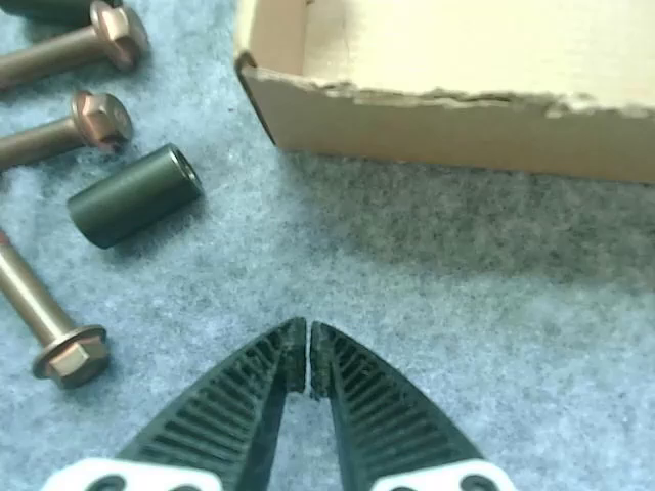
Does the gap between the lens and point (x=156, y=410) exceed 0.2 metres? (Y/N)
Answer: N
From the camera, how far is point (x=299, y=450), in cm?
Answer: That's 13.0 centimetres.
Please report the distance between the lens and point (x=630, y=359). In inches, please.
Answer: I'd say 5.2 inches.
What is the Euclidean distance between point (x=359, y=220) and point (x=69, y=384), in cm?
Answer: About 9.2 centimetres, straight-line.
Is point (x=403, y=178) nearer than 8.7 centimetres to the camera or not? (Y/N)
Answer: N
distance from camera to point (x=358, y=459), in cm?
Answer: Around 8.2 centimetres.
